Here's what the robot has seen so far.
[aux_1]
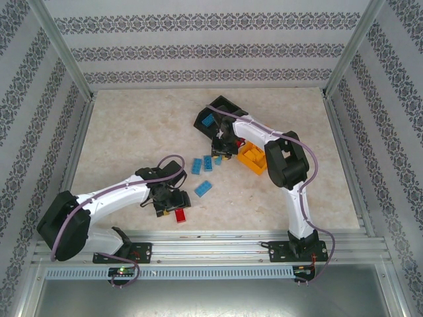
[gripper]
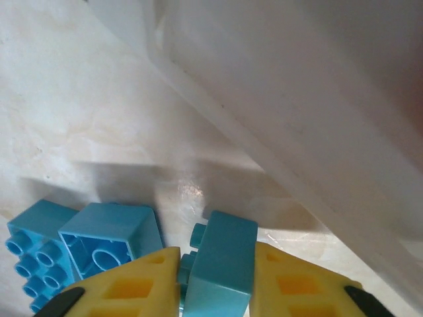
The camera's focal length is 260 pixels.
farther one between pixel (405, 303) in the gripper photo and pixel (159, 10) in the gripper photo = pixel (405, 303) in the gripper photo
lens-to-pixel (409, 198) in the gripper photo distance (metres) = 0.081
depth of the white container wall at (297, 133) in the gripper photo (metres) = 0.081
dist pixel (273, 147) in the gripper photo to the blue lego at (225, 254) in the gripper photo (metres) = 0.038
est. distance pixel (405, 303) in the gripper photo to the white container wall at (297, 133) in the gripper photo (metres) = 0.083
